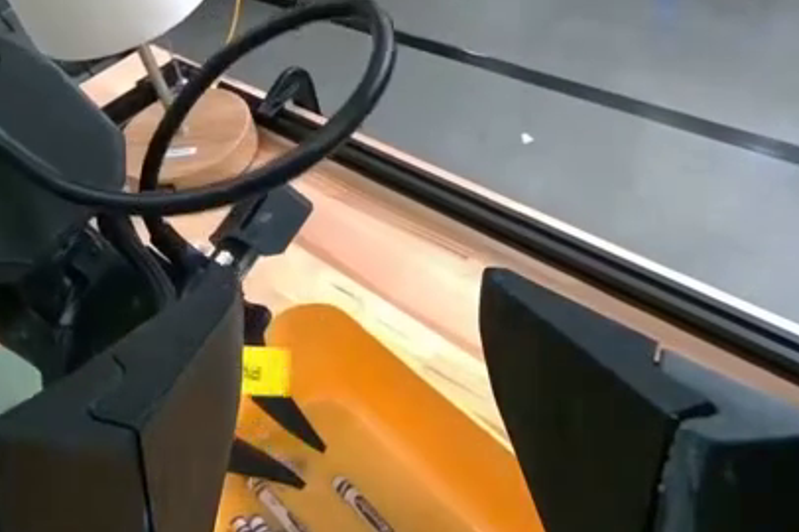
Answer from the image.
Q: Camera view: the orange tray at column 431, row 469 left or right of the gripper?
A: Right.
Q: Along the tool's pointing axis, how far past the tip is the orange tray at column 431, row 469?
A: 19.0 cm.
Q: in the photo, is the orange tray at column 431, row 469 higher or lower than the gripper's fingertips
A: Lower.
